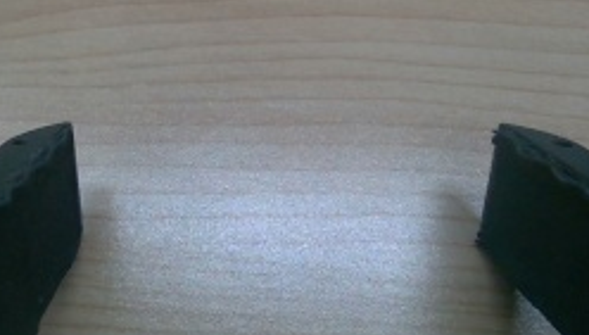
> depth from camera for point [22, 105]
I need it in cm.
11.2 cm
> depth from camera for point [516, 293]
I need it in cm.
10.7 cm
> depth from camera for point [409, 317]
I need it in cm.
10.3 cm
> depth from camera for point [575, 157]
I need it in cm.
8.0 cm
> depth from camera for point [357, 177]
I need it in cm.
11.4 cm
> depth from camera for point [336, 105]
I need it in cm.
12.0 cm
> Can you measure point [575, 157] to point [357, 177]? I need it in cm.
4.4 cm
